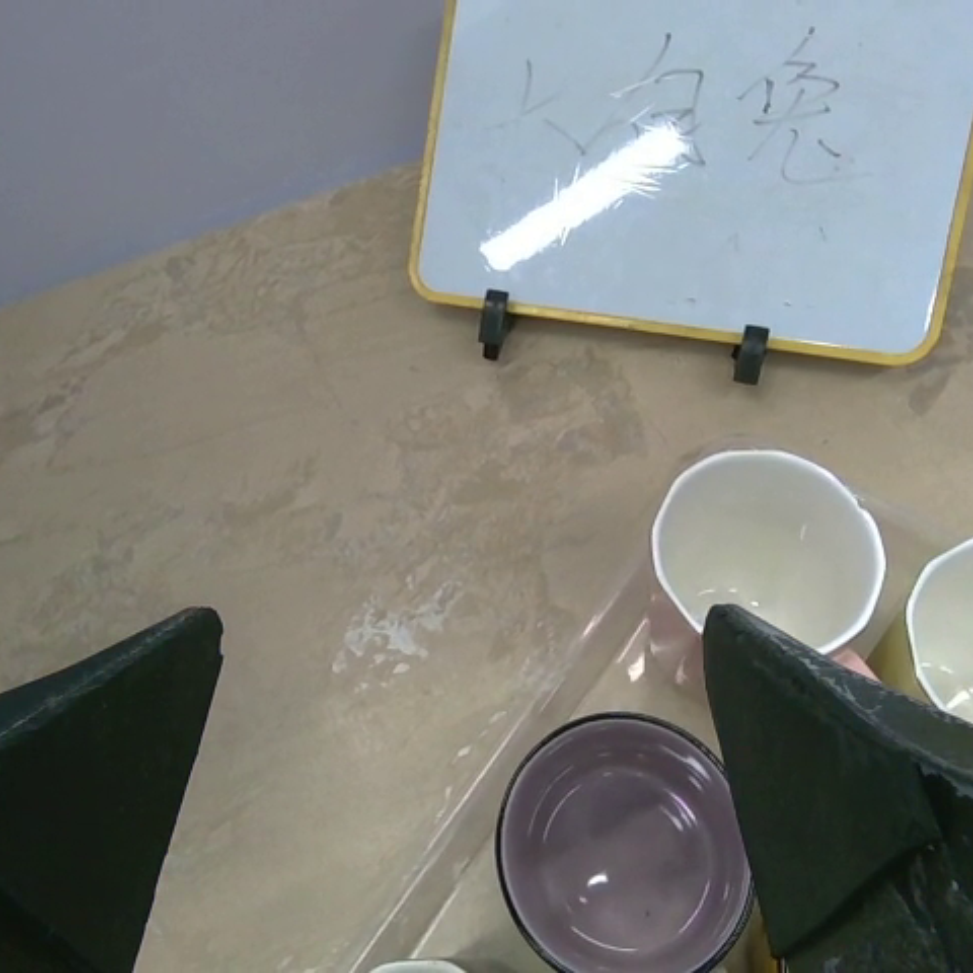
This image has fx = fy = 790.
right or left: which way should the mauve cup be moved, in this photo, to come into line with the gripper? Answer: left
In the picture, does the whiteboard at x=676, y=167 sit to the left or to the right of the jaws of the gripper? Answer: right
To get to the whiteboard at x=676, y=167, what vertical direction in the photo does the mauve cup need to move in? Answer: up
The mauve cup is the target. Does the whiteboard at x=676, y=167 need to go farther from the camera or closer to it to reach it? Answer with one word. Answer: closer
